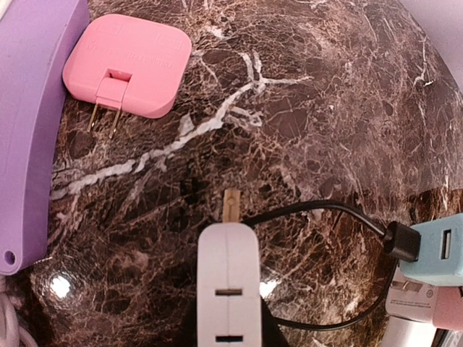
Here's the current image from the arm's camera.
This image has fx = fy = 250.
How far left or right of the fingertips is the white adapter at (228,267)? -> 0.1 cm left.
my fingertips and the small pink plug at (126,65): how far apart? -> 12.5 cm.
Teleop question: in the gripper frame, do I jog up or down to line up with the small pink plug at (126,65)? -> Up.
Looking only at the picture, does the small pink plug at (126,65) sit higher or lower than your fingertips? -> Higher.
